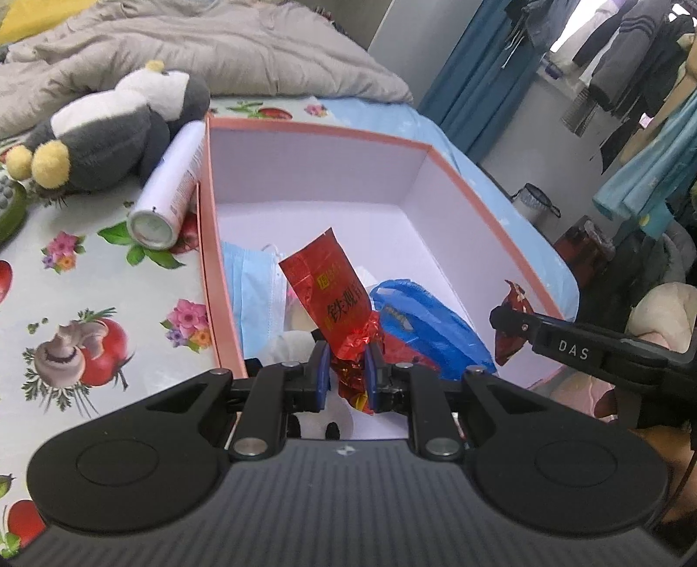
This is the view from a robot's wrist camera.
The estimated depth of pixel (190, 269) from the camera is 312 mm.
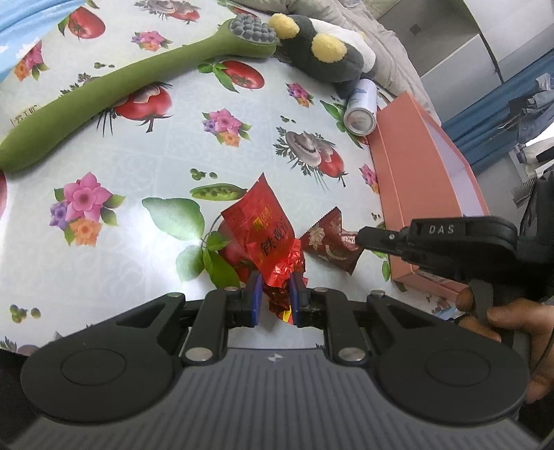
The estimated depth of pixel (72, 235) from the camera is 140 mm.
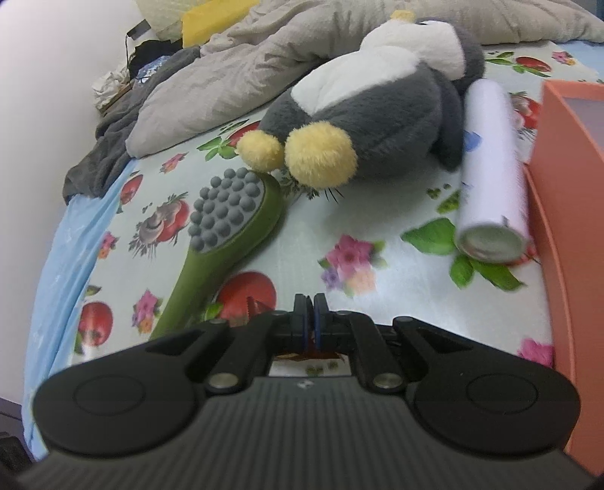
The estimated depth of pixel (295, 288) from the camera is 243 mm.
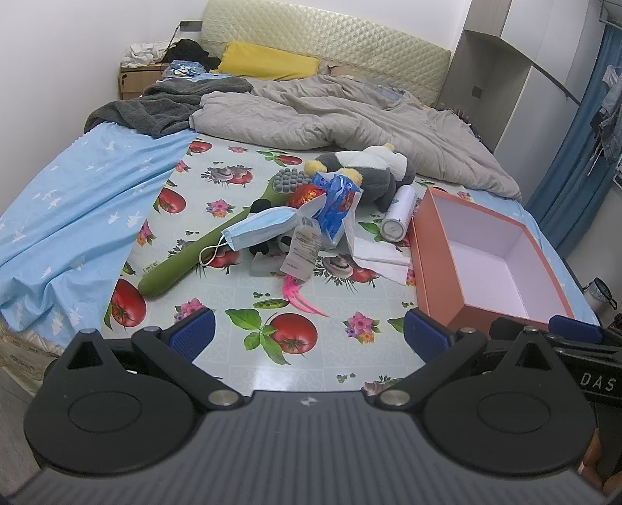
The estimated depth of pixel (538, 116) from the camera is 1561 mm.
